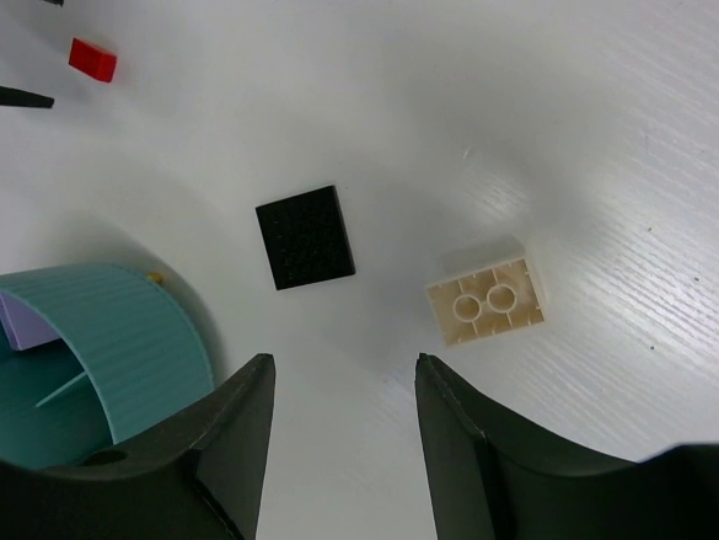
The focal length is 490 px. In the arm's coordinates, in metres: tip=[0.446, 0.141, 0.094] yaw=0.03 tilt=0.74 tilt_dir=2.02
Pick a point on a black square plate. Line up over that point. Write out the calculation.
Black square plate: pixel (304, 234)
Spot straight below the gripper: (420, 298)
Error right in the picture ≈ -0.063 m
Error up in the picture ≈ 0.032 m
Picture right, in the arm's axes = (cos(yaw), sin(yaw)) = (cos(0.03), sin(0.03)) = (1.000, 0.030)
Picture up, in the arm's axes = (-sin(yaw), cos(yaw)) = (-0.030, 1.000)
Move = error right × picture right + error up × picture up = -0.063 × (1.000, 0.030) + 0.032 × (-0.030, 1.000) = (-0.064, 0.030) m
New position = tip + move = (0.446, 0.141) + (-0.064, 0.030) = (0.382, 0.171) m
Length of the move = √((-0.064)² + 0.030²) = 0.071 m
Lined up to begin with (within 0.02 m)? 0.071 ≥ 0.02, so no
